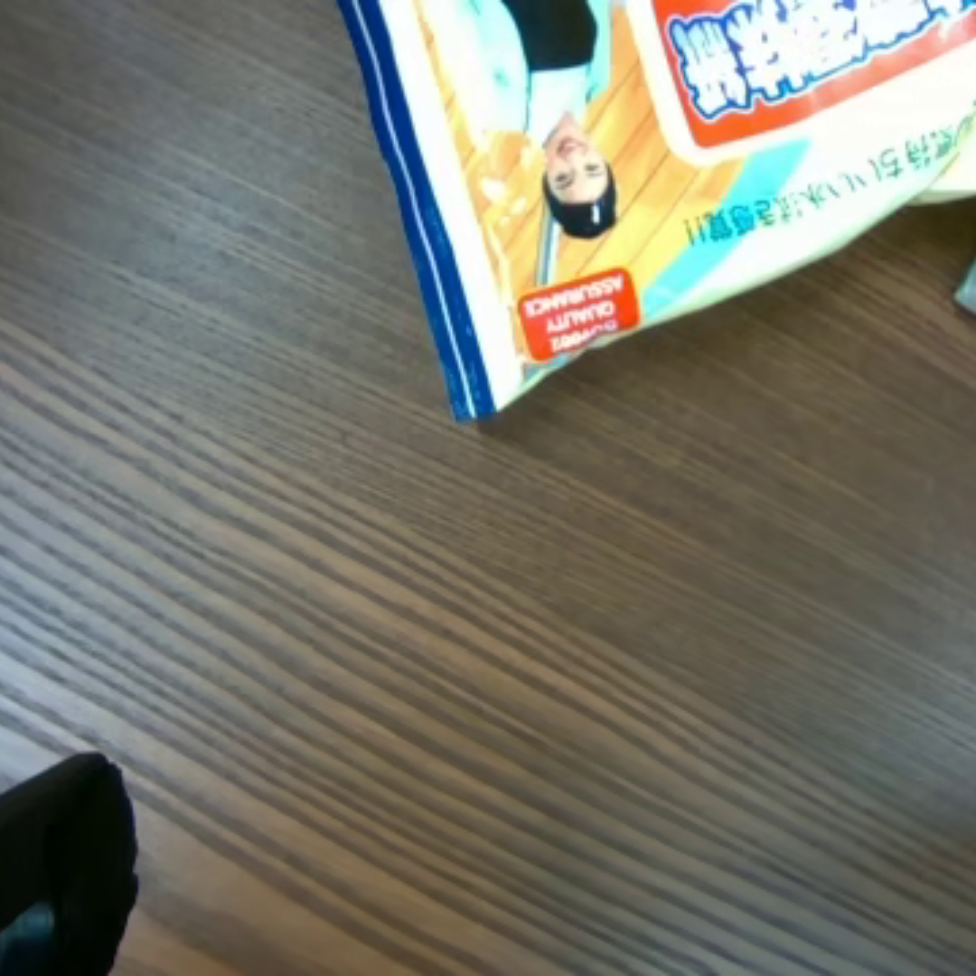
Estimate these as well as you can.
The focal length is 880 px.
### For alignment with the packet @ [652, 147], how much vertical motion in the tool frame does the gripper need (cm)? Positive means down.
-5.3

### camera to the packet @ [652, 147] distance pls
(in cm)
21.0

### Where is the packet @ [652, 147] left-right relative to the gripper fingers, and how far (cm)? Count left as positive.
-2.0

